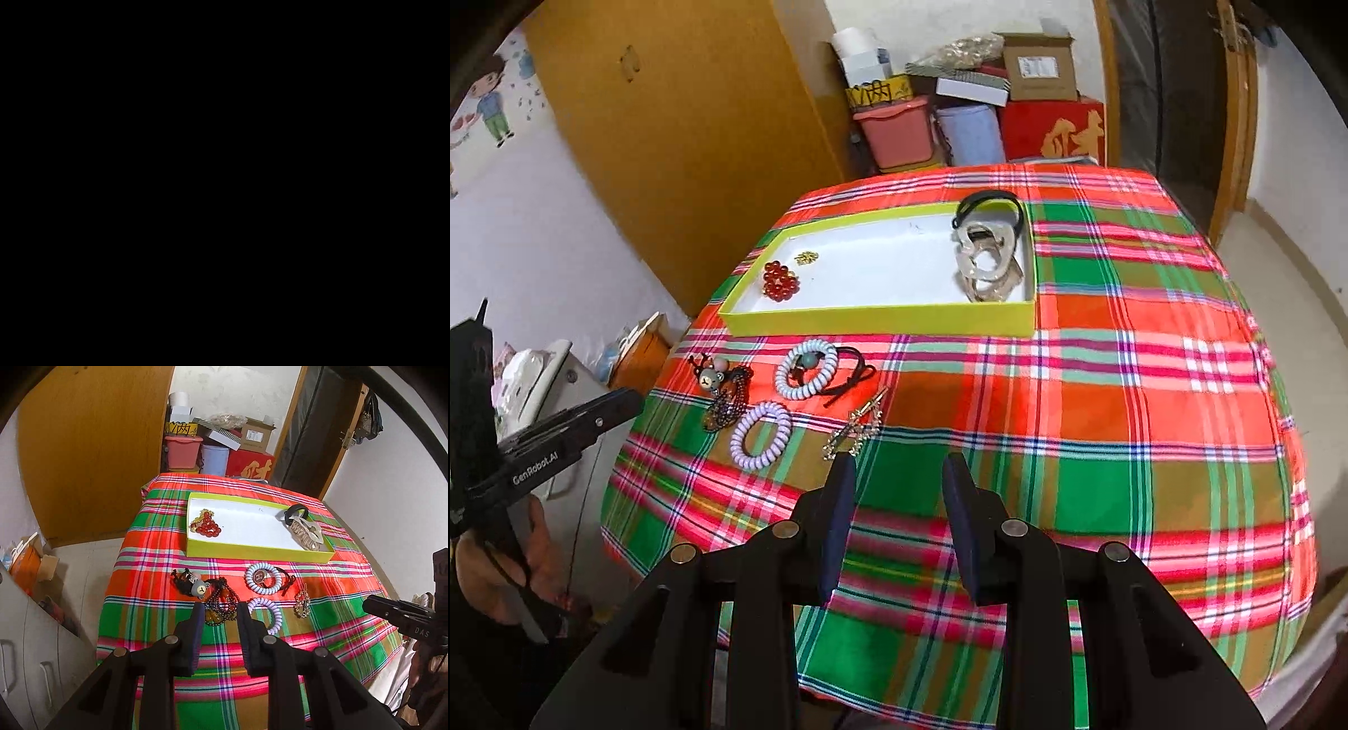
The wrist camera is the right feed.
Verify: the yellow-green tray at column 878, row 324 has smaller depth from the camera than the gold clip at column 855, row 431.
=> No.
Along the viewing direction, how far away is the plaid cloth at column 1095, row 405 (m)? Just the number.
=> 0.187
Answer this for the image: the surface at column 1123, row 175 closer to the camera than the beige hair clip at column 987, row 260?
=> No.
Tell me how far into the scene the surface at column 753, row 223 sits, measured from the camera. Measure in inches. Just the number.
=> 34.2
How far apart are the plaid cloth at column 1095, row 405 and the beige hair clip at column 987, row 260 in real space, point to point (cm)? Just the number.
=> 16.3
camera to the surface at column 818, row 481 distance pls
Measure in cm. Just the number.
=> 20.6
